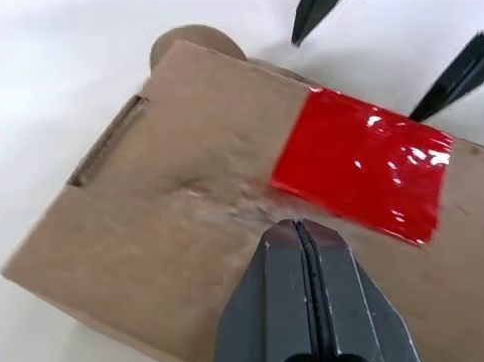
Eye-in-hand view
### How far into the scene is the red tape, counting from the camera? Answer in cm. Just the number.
11.5

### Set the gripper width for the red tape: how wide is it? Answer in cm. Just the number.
4.6

